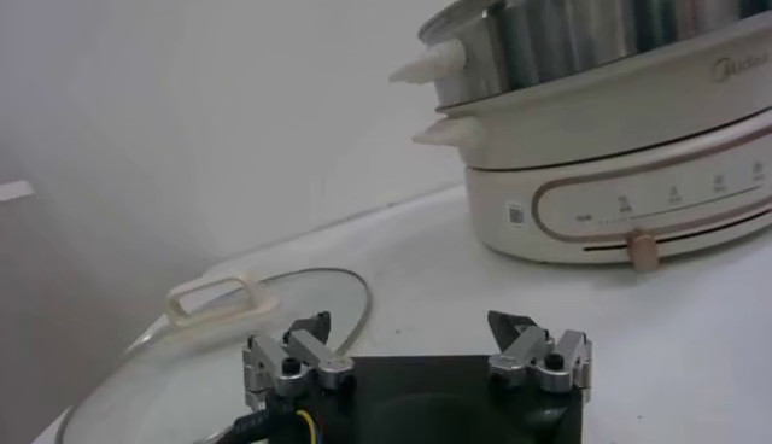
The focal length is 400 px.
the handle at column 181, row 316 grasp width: 4.4 cm.
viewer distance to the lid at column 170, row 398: 32.6 cm.
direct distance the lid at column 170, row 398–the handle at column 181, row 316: 9.1 cm.
